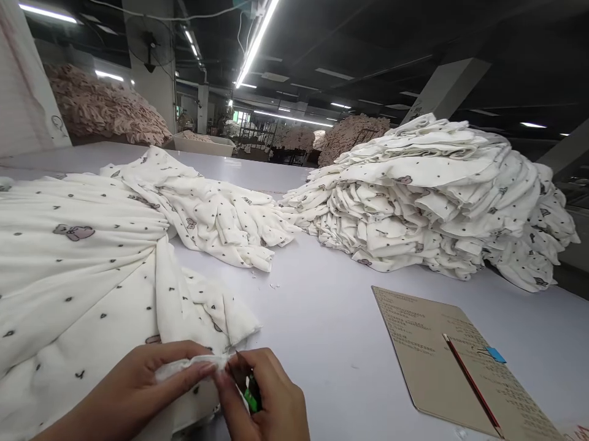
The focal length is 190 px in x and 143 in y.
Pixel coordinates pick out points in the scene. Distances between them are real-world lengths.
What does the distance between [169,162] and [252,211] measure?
14.91 inches

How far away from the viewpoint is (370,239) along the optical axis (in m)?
0.66

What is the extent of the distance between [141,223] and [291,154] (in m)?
6.60

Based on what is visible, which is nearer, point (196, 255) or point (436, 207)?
point (196, 255)

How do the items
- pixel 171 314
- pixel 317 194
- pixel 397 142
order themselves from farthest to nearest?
pixel 317 194
pixel 397 142
pixel 171 314

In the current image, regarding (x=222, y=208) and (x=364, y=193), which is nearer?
(x=222, y=208)

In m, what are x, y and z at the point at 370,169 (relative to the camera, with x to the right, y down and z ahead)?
(0.224, -0.208, 0.635)

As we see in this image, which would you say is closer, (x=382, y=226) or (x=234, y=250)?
(x=234, y=250)

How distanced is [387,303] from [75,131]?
3595 mm

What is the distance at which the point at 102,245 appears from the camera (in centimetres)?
28.8

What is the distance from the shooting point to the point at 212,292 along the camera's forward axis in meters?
0.38

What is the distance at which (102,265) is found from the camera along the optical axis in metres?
0.28

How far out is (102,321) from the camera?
22.9 cm

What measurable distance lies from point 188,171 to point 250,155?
5.51 meters

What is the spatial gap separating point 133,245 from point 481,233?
91.3cm

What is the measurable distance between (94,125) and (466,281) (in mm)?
3748

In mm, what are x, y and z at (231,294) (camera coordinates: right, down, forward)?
(-134, 208, 390)

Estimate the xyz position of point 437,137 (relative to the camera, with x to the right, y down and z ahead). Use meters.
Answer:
(0.369, -0.294, 0.579)

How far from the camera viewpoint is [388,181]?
630 millimetres

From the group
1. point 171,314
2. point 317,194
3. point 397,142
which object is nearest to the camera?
point 171,314

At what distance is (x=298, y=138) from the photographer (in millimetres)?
5826

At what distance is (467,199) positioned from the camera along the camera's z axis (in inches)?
21.98

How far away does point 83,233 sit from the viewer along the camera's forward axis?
0.883 ft
